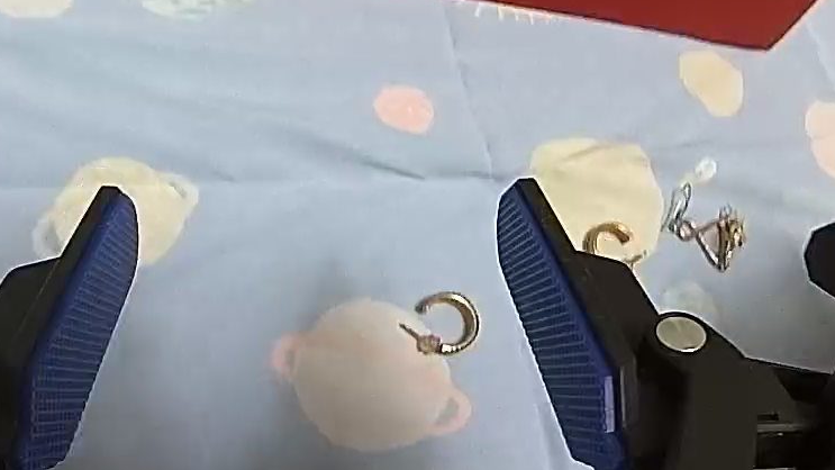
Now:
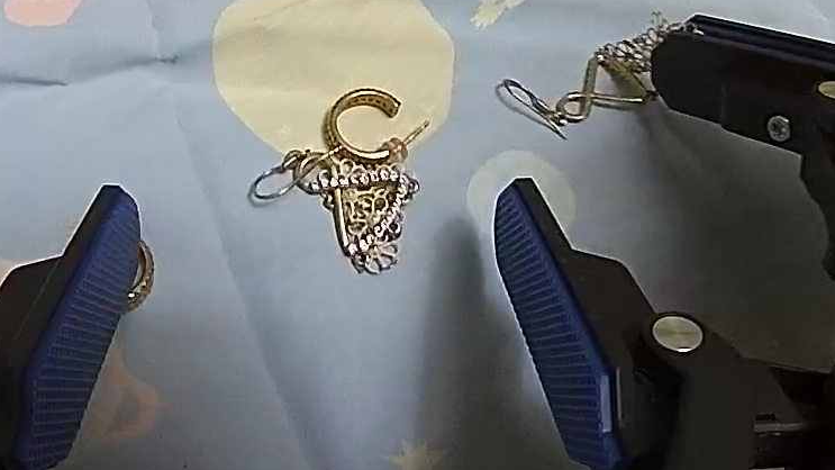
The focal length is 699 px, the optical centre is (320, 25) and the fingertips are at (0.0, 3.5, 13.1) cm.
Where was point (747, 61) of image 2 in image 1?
out of view
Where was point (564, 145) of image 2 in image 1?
[717, 281]
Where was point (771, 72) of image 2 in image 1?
out of view
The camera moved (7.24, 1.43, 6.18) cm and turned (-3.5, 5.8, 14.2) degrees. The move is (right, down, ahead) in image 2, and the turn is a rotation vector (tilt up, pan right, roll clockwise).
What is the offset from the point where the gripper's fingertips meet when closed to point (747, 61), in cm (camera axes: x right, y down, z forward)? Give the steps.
Same point in image 1: out of view, so can't triangulate
Estimated depth ≈ 12.2 cm
Right of the camera ≈ 8.6 cm
Down from the camera ≈ 0.7 cm
From the fingertips = (right, down, depth) - fingertips = (8.6, 0.7, 12.2) - (0.0, 3.5, 13.1) = (8.6, -2.8, -0.9) cm
Would the fingertips close on that exact spot? no
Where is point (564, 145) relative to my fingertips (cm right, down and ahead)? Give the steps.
Same point in image 1: (717, 281)
Lens distortion: too large to triangulate
Estimated depth ≈ 14.8 cm
Right of the camera ≈ 5.5 cm
Down from the camera ≈ 2.7 cm
From the fingertips = (right, down, depth) - fingertips = (5.5, 2.7, 14.8) - (0.0, 3.5, 13.1) = (5.5, -0.8, 1.7) cm
Would the fingertips close on that exact spot? no
